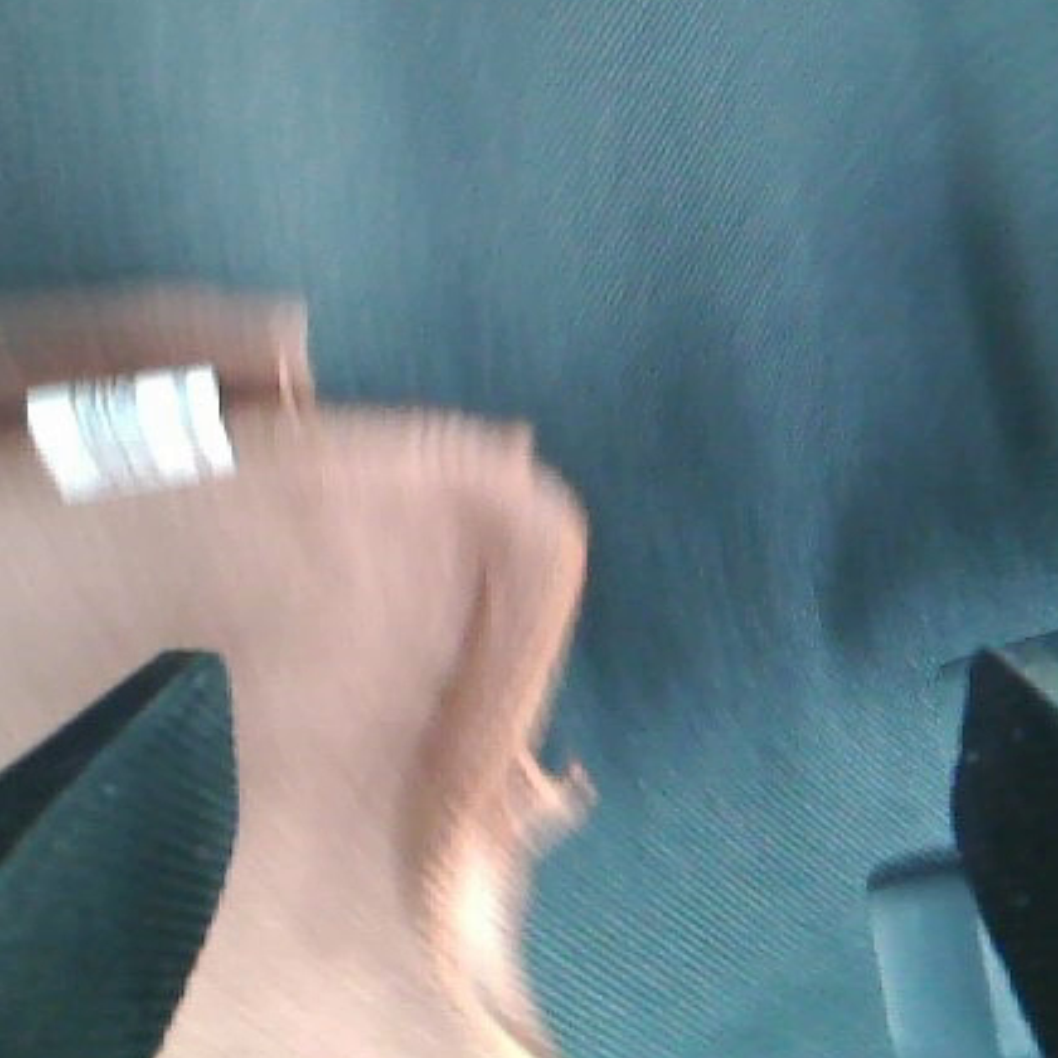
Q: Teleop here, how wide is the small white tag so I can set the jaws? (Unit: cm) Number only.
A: 1.8
